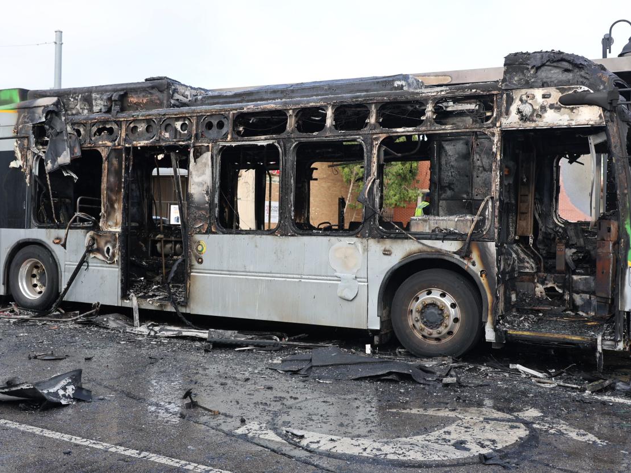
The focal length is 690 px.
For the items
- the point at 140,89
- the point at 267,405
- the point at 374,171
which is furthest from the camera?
the point at 140,89

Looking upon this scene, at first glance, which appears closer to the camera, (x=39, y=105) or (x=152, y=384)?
(x=152, y=384)

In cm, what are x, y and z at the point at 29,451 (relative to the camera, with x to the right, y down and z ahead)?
(-181, 136, 434)

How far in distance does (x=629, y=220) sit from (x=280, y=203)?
12.5 feet

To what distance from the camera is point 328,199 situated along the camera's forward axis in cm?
1087

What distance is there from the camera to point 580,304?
7.44 m

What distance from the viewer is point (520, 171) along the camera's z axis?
26.5 feet

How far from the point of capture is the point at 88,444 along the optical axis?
14.8 ft

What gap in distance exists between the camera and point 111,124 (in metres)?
9.54

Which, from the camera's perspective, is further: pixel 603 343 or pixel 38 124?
pixel 38 124

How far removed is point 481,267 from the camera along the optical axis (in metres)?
7.06

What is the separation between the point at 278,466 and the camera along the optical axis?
4.14 metres

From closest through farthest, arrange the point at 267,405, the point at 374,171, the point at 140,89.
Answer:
the point at 267,405 < the point at 374,171 < the point at 140,89

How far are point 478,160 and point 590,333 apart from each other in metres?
2.08

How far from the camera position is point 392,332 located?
8057 millimetres

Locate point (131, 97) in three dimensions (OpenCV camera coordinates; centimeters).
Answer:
(-261, -196, 975)

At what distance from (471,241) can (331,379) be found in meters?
2.03

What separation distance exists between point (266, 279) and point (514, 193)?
10.1 feet

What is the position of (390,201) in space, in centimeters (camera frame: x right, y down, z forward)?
(96, -45, 890)

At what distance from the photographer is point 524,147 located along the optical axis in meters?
8.10

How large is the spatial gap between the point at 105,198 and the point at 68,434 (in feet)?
17.4

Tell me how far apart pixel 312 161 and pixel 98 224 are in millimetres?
3175

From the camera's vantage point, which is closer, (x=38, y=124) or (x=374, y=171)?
(x=374, y=171)
